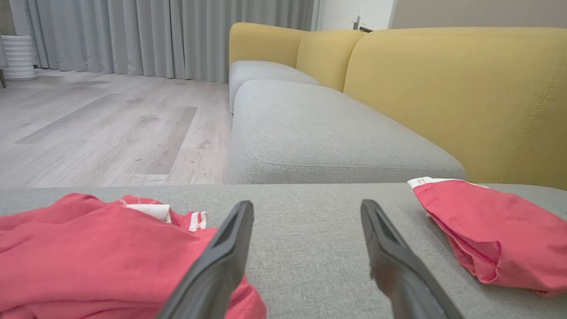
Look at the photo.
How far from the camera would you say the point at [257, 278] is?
around 0.20 m
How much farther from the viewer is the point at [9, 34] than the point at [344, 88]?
around 0.73 m
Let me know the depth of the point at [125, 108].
around 1.97 m
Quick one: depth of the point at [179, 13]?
around 3.12 m
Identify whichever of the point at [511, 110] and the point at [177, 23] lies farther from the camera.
the point at [177, 23]
